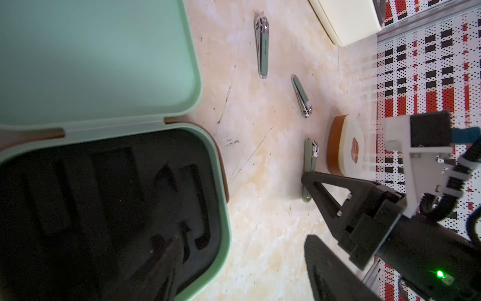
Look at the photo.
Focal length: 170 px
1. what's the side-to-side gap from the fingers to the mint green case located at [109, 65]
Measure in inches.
2.9 inches to the left
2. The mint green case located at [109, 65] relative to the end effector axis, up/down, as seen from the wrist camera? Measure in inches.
3.3 inches up
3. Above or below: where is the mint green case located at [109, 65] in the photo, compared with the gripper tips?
above
